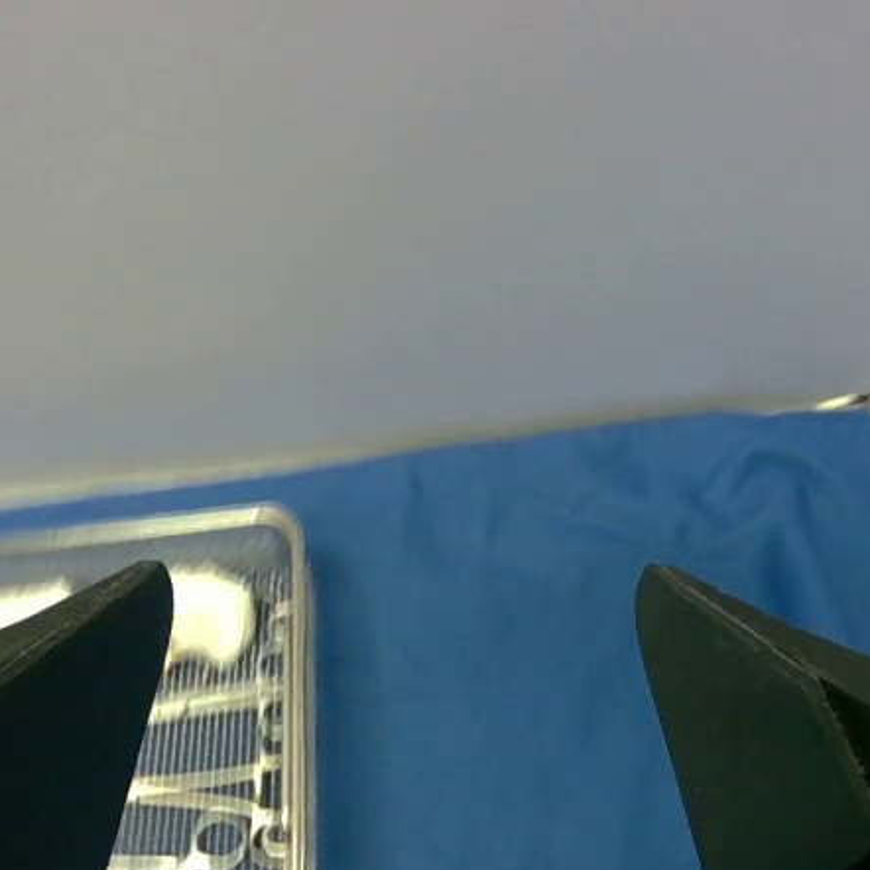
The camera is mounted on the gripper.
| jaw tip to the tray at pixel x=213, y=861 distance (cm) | 32.7 |
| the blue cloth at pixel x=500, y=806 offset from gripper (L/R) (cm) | right 5.5 |
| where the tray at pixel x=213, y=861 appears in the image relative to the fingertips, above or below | below |
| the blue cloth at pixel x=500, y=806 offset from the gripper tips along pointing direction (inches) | 1.9 |
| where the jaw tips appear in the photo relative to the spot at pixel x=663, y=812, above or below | above |
